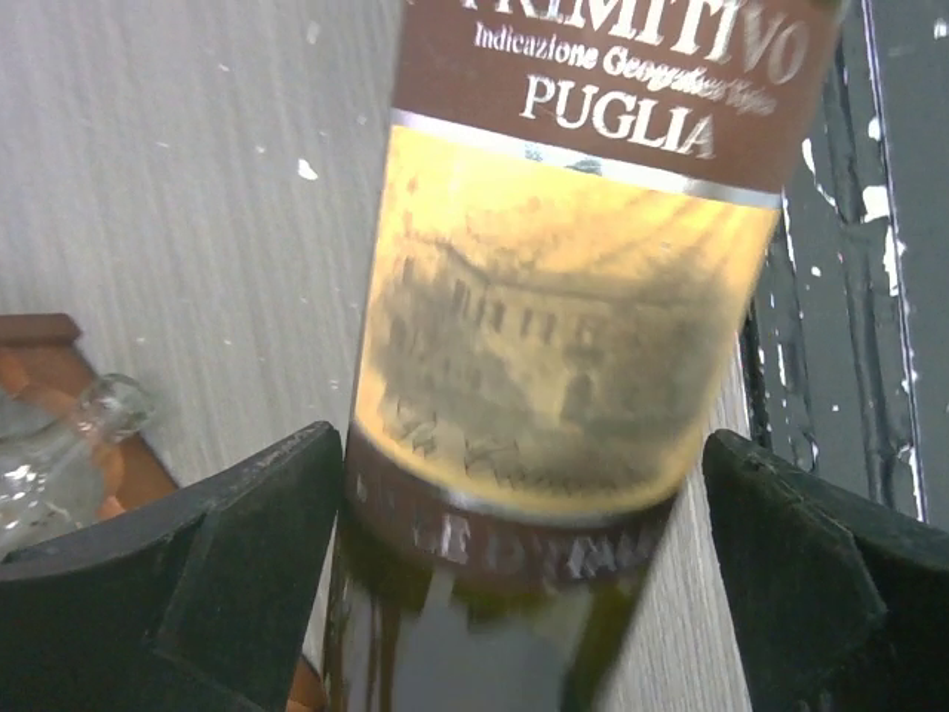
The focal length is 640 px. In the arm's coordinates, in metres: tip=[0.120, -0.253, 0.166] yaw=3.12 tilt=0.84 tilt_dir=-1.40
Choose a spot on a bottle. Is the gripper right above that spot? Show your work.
Bottle: pixel (602, 117)
Where the gripper would land: (519, 436)
Error right in the image ~ 0.025 m
Error up in the image ~ 0.055 m
Image right, in the arm's axes = (cos(yaw), sin(yaw)) = (cos(3.12), sin(3.12)) = (-1.000, 0.022)
Image up, in the arm's axes = (-sin(yaw), cos(yaw)) = (-0.022, -1.000)
Move = error right * image right + error up * image up = 0.025 * (-1.000, 0.022) + 0.055 * (-0.022, -1.000) = (-0.026, -0.054) m
Target = tip + move = (0.120, -0.253) + (-0.026, -0.054) = (0.094, -0.307) m
Length of the move = sqrt((-0.026)**2 + (-0.054)**2) = 0.060 m
Lined up (within 0.02 m)? 0.060 >= 0.02, so no
